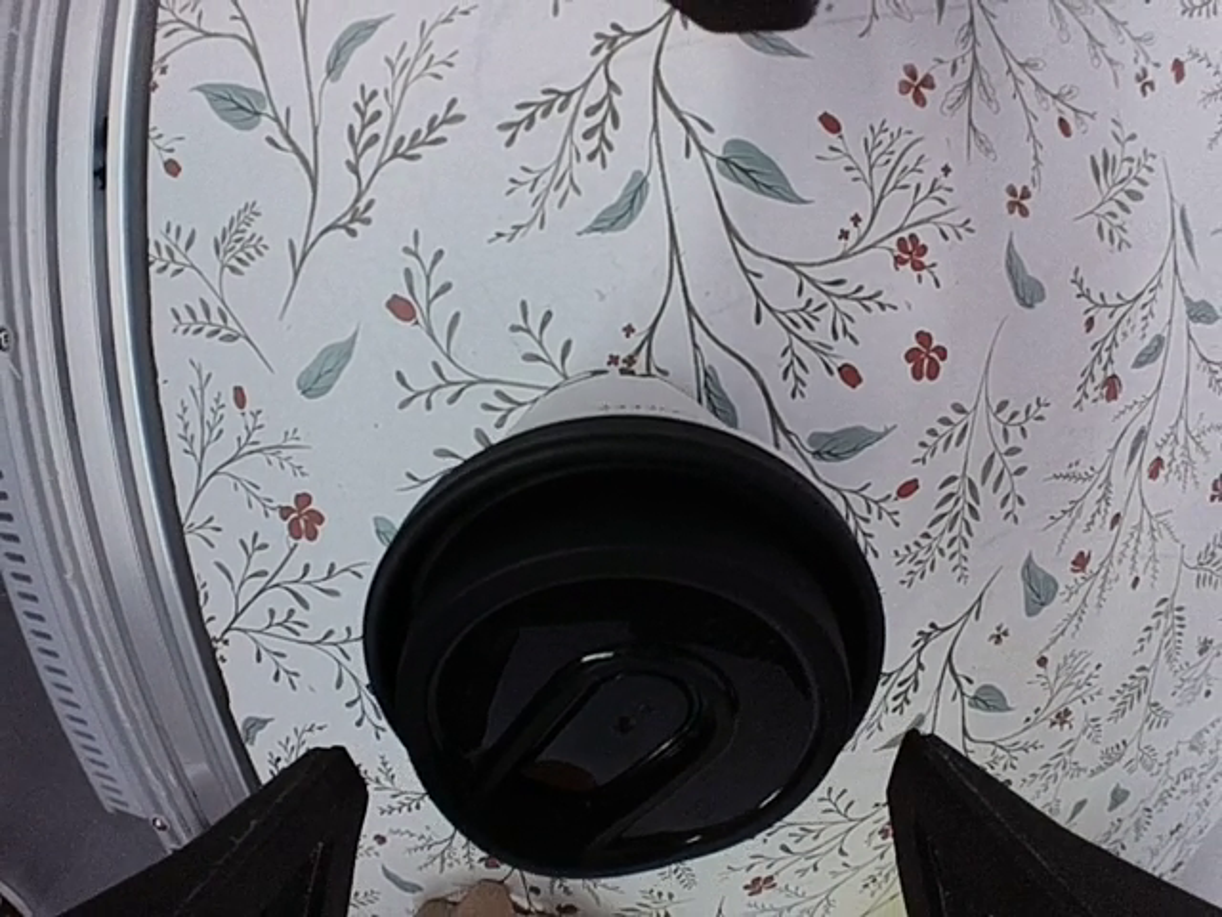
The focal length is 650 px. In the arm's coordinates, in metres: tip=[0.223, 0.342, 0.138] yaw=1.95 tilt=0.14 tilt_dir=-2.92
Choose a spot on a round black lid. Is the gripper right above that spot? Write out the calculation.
Round black lid: pixel (625, 612)
Where the gripper would land: (622, 773)
Offset right in the picture ≈ 0.001 m
Offset up in the picture ≈ 0.032 m
Picture right, in the arm's axes = (cos(yaw), sin(yaw)) = (cos(1.95), sin(1.95)) = (-0.370, 0.929)
Picture up, in the arm's axes = (-sin(yaw), cos(yaw)) = (-0.929, -0.370)
Move = offset right × picture right + offset up × picture up = 0.001 × (-0.370, 0.929) + 0.032 × (-0.929, -0.370) = (-0.030, -0.011) m
Goal = tip + move = (0.223, 0.342) + (-0.030, -0.011) = (0.193, 0.331) m
Length of the move = √((-0.030)² + (-0.011)²) = 0.032 m
Lined up (within 0.02 m)? 0.032 ≥ 0.02, so no
